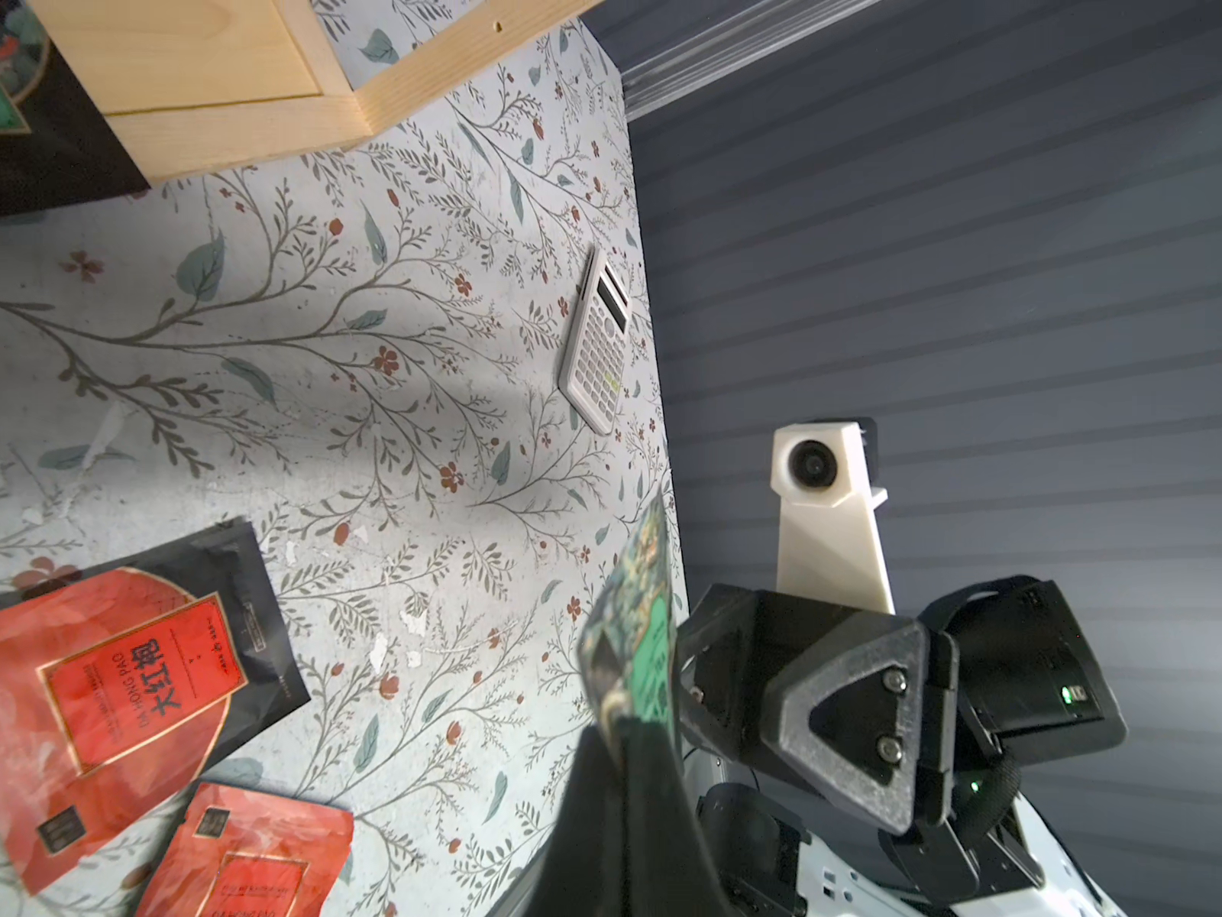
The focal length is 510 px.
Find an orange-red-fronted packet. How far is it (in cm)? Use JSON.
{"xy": [259, 851], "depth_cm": 20.2}
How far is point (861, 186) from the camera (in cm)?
59.0
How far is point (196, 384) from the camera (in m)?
0.207
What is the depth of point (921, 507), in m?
0.587
